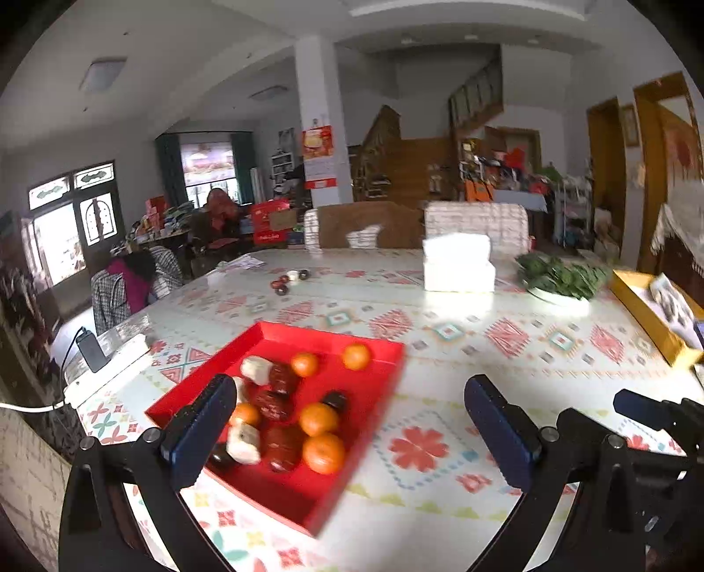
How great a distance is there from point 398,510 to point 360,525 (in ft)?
0.105

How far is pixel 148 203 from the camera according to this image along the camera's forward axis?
318.5cm

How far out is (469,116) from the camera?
362.6 cm

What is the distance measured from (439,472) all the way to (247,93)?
6.043m

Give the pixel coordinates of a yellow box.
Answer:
[651,317]

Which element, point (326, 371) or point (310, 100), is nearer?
point (326, 371)

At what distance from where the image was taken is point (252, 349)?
0.388 m

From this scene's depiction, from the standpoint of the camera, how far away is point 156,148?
3743 mm

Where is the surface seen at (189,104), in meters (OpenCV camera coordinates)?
(-2.514, -2.990, 2.859)

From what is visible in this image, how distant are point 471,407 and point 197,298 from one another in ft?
2.289

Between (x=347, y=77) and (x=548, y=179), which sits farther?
(x=347, y=77)

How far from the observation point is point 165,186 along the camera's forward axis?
415.7 cm

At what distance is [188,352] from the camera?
1.309ft

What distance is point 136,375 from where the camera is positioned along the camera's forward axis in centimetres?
34.0

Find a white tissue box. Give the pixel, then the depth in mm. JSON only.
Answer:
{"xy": [456, 267], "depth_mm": 477}

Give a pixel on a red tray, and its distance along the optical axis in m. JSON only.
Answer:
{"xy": [379, 352], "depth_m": 0.330}

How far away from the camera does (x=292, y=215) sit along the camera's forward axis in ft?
9.060

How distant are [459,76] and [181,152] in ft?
18.830

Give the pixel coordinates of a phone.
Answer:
(90, 348)

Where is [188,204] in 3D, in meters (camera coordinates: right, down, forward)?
(-2.551, -1.438, 3.511)

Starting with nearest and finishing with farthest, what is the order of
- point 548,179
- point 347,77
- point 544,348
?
point 544,348
point 548,179
point 347,77
